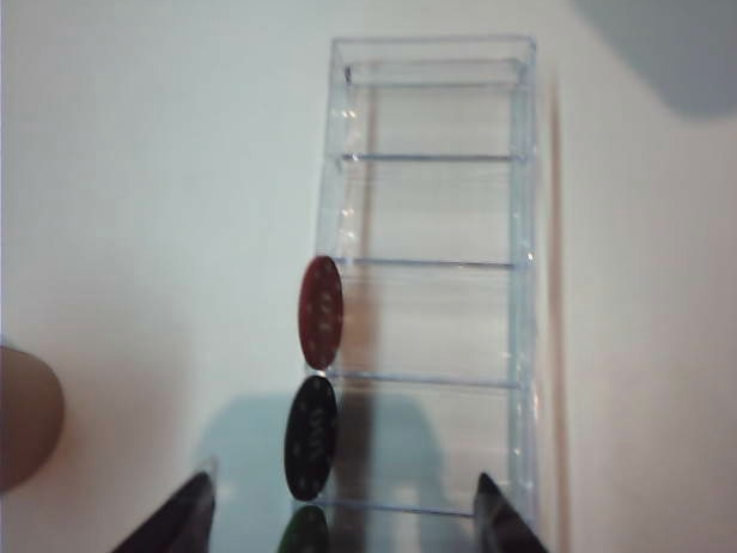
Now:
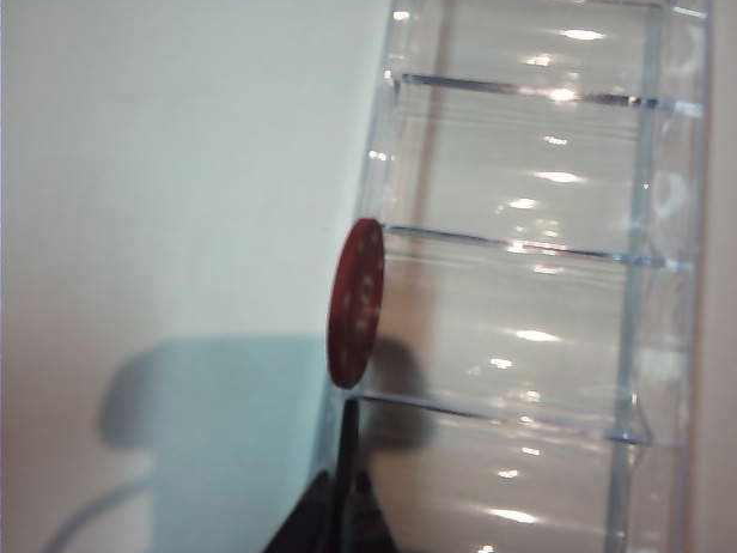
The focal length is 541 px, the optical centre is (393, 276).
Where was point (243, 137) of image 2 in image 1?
[239, 207]
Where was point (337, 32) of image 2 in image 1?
[299, 128]
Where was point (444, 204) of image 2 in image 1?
[381, 240]
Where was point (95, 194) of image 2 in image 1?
[140, 257]
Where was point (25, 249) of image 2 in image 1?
[95, 300]
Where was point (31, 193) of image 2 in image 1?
[95, 261]
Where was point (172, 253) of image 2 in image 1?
[197, 292]
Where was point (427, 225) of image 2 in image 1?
[371, 256]
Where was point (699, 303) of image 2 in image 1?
[559, 291]
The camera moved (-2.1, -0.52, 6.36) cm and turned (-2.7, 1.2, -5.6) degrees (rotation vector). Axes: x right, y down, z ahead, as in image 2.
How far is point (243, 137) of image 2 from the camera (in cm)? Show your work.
Match in image 1: (239, 207)
Lens distortion: small
With the camera's turn undone = (239, 207) rotated by (2.7, -1.2, 5.6) degrees = (234, 165)
Shift in y = 165 − 137 = 28 px
Pixels from centre = 165 − 276 = -111 px
Depth = (focal length × move down − pixels from centre × move ahead) ÷ shift = (541 × (-0.52) − (-111) × 6.36) ÷ 28 = (-281.32 − (-705.96)) ÷ 28 = 424.64 ÷ 28 = 15.2 cm
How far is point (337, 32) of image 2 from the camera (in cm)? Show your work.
Match in image 1: (299, 128)
Lens distortion: small
With the camera's turn undone = (299, 128) rotated by (2.7, -1.2, 5.6) degrees = (302, 90)
Shift in y = 90 − 32 = 58 px
Pixels from centre = 90 − 276 = -186 px
Depth = (focal length × move down − pixels from centre × move ahead) ÷ shift = (541 × (-0.52) − (-186) × 6.36) ÷ 58 = (-281.32 − (-1182.96)) ÷ 58 = 901.64 ÷ 58 = 15.5 cm
